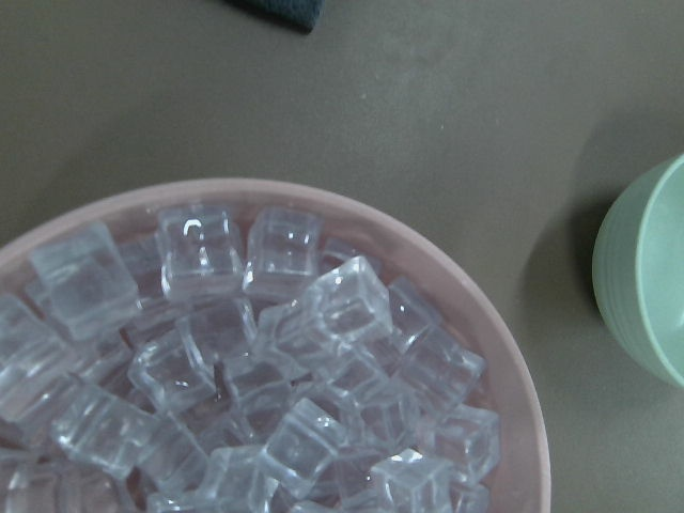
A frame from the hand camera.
<question>Judging from the image, how far is the spot at (345, 80) from the spot at (387, 110), in millimeters? Return JSON.</question>
<answer>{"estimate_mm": 26}</answer>
<question>Find which of the spot at (253, 477) and the spot at (345, 80) lies farther from the camera. Return JSON.</question>
<answer>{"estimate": "spot at (345, 80)"}</answer>
<question>Which lies at a shorter distance from the camera: the spot at (605, 115) or the spot at (599, 284)? Return JSON.</question>
<answer>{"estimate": "spot at (599, 284)"}</answer>
<question>Need depth of the spot at (387, 110) from the camera. I need it in millimeters. Return JSON.</question>
<answer>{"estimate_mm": 251}</answer>
<question>Give the depth of the spot at (300, 332) relative to the camera. I need it in millimeters. Return JSON.</question>
<answer>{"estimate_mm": 164}</answer>
